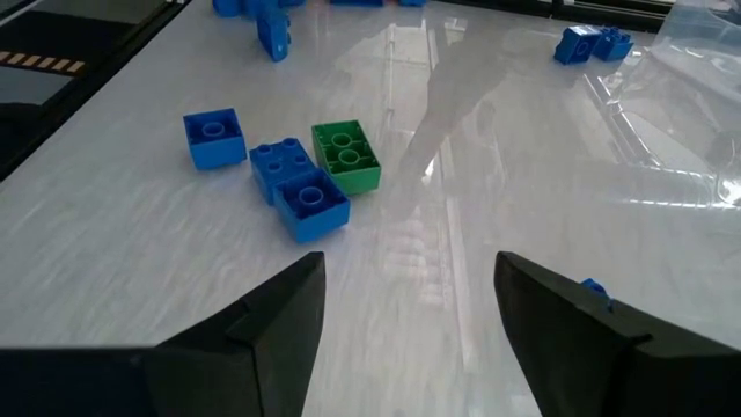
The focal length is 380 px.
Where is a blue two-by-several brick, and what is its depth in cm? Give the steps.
Pixel: (614, 46)
Edge pixels: (607, 61), (619, 32)
Apparent size = sqrt((619 - 607)**2 + (61 - 32)**2) = 31 px
Physical size ~ 3.2 cm
Depth = focal length * physical size / apparent size = 380 * 3.2 / 31 = 39.2 cm
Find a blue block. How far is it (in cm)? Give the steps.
Pixel: (212, 127)
Edge pixels: (189, 143), (242, 133)
Apparent size = sqrt((242 - 189)**2 + (143 - 133)**2) = 54 px
Physical size ~ 3.2 cm
Depth = focal length * physical size / apparent size = 380 * 3.2 / 54 = 22.5 cm
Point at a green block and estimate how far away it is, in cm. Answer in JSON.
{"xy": [345, 156], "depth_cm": 23.2}
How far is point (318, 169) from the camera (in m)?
0.21
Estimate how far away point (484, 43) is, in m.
0.41
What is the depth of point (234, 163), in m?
0.25
